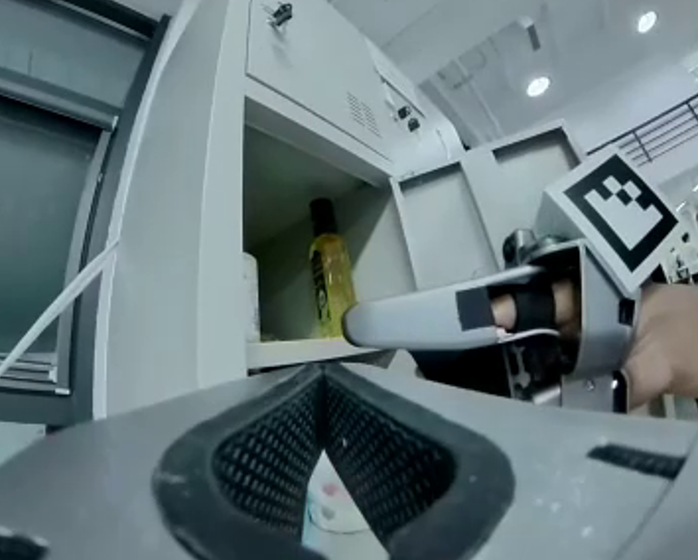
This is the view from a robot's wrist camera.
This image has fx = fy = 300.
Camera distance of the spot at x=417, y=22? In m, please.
Around 1.450 m.
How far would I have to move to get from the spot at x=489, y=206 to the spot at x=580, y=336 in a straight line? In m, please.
Around 0.282 m.
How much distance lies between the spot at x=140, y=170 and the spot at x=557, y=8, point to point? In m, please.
Around 5.677 m.
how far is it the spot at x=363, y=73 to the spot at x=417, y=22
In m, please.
Around 1.628 m.
